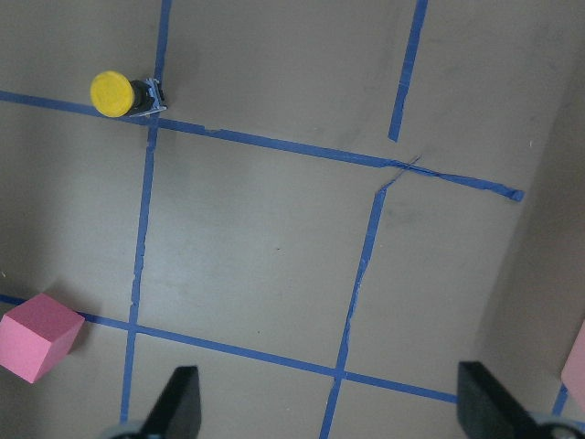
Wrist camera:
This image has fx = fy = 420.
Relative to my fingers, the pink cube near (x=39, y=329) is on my left.
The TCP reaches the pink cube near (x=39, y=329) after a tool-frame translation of 28.3 cm left, 8.6 cm down and 27.5 cm forward.
